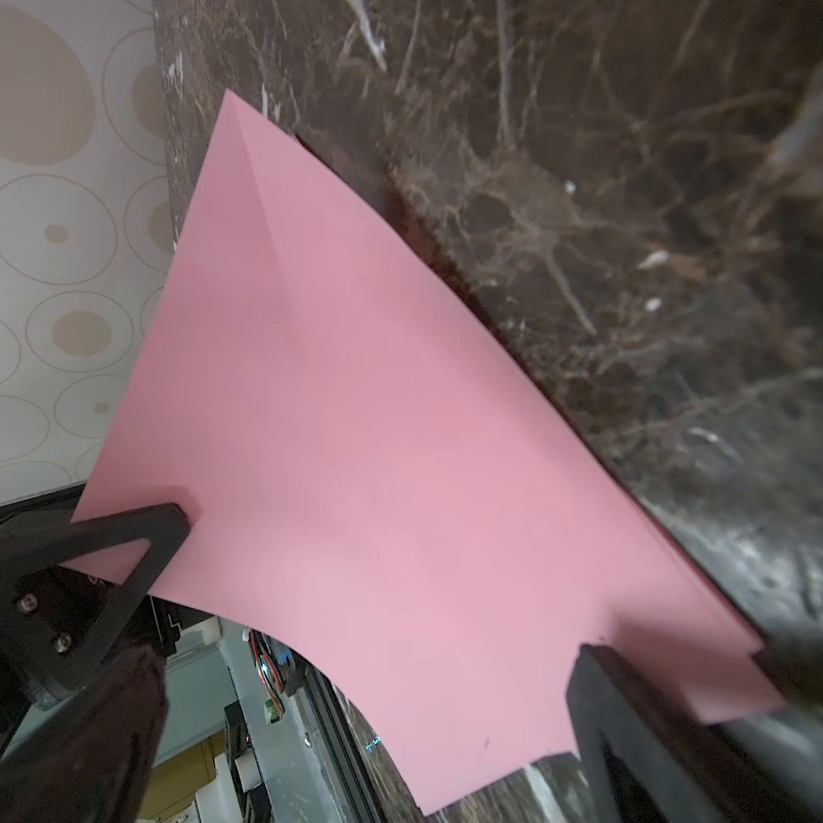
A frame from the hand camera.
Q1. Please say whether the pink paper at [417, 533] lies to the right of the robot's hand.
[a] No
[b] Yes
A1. b

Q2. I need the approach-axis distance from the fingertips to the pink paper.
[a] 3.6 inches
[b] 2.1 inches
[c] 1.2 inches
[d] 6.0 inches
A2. b

